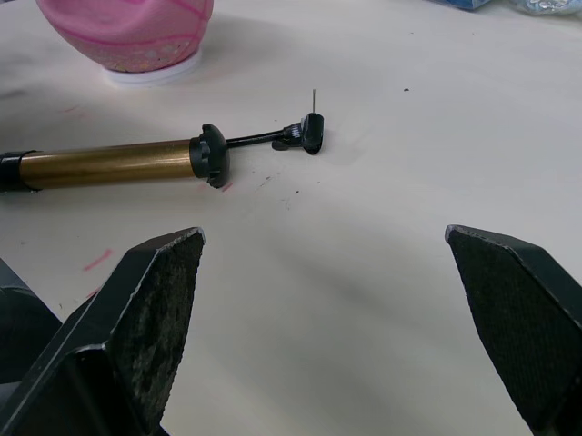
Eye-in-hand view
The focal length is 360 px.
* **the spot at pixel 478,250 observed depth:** 3.4 inches.
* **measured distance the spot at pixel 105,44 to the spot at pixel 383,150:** 11.1 inches.
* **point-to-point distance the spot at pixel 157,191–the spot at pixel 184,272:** 8.1 inches.
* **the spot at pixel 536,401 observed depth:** 2.6 inches.
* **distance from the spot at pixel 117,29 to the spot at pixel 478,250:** 14.5 inches.
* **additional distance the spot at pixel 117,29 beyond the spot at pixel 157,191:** 2.2 inches.
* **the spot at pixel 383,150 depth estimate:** 11.5 inches.
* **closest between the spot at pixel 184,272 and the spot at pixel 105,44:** The spot at pixel 184,272.
